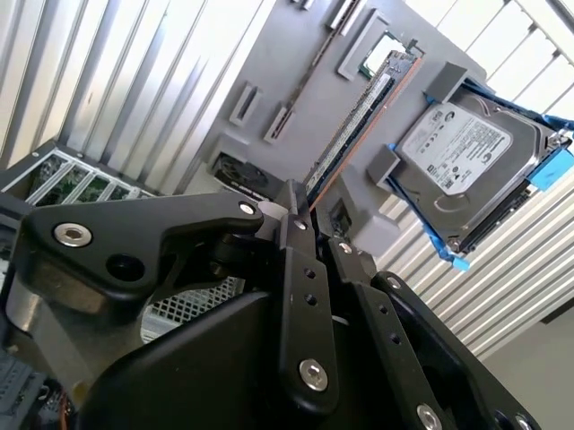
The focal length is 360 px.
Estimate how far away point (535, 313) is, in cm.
54.5
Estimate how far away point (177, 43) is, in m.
0.31
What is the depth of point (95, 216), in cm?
7.4
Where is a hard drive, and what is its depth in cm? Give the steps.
Position in the image: (469, 154)
Endpoints: (424, 218), (512, 110)
Span in the image = √((512 - 424)² + (218 - 110)²) = 139 px
True span ≈ 10.1 cm
Depth = focal length · true span / span in the image = 360 · 10.1 / 139 = 26.2 cm
